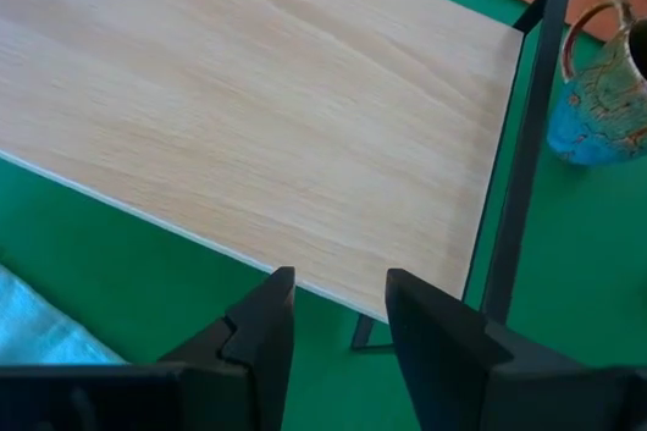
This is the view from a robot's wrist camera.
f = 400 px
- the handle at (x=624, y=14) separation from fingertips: 38.6 cm
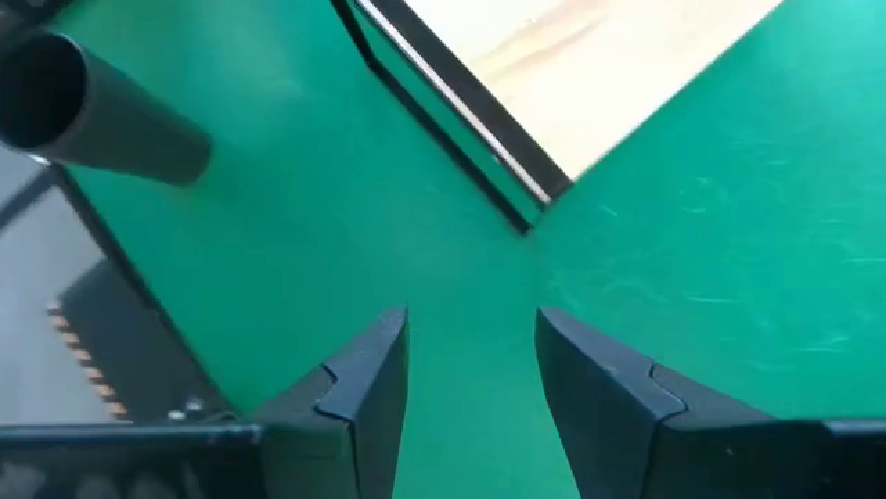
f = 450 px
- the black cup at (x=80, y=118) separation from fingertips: 29.4 cm
